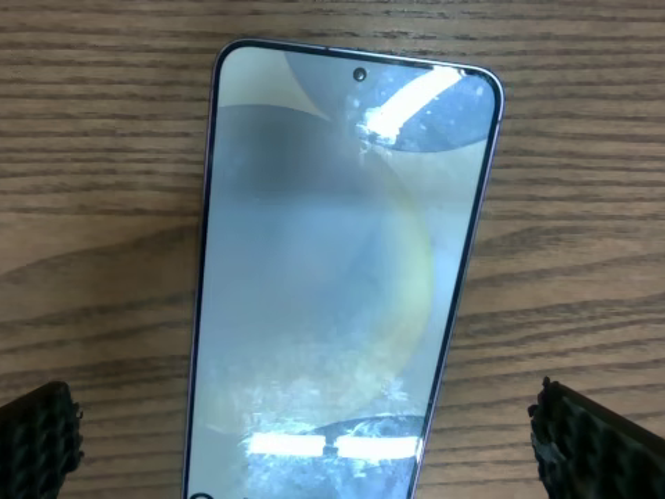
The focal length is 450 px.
**Question:** you need to point at the phone at pixel (352, 130) - up or down in your camera picture? Answer in a sentence.
**Answer:** To line up on the phone at pixel (352, 130), the camera view shows the gripper should go up.

**Question:** In the direction the gripper is pointing, how far off is the phone at pixel (352, 130)? Answer in a sentence.
**Answer:** Moving straight along its axis, the tool tip reaches the level of the phone at pixel (352, 130) after 4.9 centimeters.

**Question:** Test item: indicate whether the phone at pixel (352, 130) is located left or right of the gripper. Answer in a sentence.
**Answer:** In the photo, the phone at pixel (352, 130) is found to the right of the gripper.

